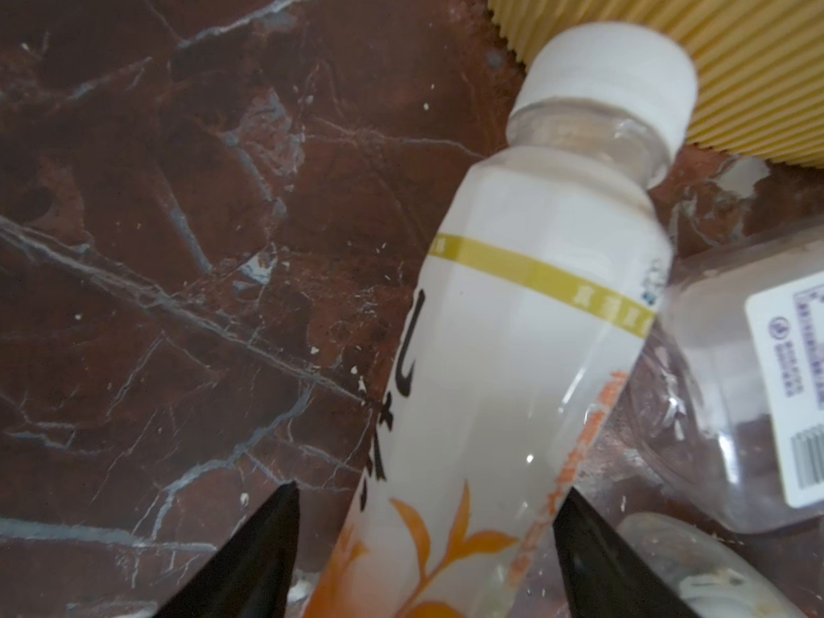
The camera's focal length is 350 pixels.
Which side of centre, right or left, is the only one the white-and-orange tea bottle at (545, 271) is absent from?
left
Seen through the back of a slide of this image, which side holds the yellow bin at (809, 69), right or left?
left
